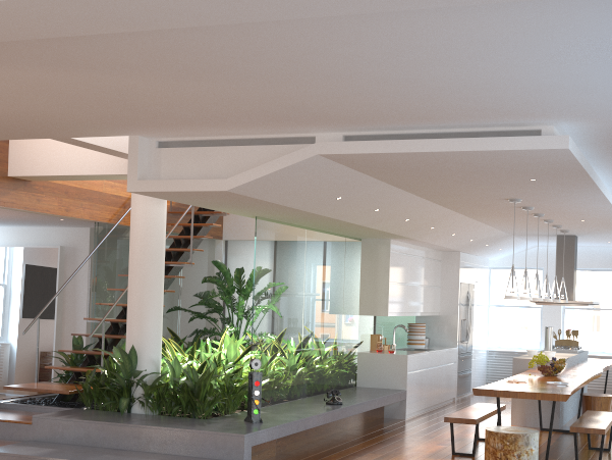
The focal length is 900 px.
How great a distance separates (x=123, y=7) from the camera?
378 cm

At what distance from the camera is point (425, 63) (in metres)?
4.68

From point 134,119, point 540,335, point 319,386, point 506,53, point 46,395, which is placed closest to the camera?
point 506,53

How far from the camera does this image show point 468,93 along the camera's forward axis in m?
5.27

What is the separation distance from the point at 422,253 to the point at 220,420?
17.9 ft

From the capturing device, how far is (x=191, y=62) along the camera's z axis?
4.92 meters

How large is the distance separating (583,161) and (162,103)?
3.09m

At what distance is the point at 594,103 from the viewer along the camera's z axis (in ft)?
17.6

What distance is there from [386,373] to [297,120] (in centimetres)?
568

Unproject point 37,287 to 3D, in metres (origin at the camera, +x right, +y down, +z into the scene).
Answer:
(-3.71, 0.80, 12.85)

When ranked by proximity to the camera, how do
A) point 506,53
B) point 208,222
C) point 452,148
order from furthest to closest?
point 208,222 → point 452,148 → point 506,53

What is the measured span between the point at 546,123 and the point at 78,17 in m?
3.30

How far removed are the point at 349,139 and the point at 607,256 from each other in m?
9.81

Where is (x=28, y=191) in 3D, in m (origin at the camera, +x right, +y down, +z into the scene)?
(-2.80, -0.38, 9.43)

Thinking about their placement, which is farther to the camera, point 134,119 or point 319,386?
point 319,386

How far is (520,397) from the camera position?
7951 mm

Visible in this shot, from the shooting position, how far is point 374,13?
3921mm

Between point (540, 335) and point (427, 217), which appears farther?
point (540, 335)

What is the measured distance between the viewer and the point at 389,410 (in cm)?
1124

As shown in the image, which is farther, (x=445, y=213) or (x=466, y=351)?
(x=466, y=351)

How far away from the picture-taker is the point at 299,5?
3621 mm

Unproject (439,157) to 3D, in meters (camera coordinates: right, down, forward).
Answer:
(0.96, -0.52, 6.50)

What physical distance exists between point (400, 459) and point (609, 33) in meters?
5.29
